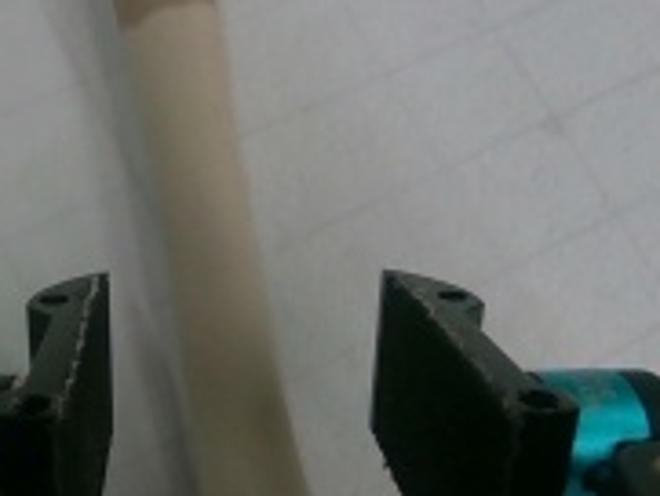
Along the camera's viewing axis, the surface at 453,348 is 8 cm out.
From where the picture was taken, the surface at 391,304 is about 10 cm away.
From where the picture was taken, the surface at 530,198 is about 14 cm away.
